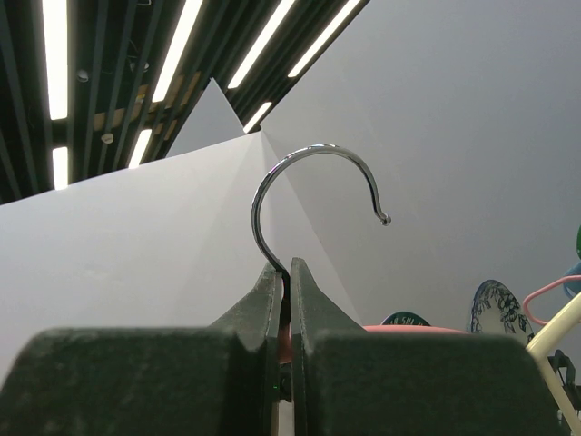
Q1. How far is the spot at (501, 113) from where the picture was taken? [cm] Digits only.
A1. 69.5

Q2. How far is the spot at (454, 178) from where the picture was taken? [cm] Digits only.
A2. 80.8

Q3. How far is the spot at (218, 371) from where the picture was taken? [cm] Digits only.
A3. 3.4

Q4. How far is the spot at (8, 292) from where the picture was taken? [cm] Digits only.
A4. 77.4

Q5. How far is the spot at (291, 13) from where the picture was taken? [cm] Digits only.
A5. 280.1

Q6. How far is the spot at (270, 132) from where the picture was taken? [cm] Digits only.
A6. 121.8

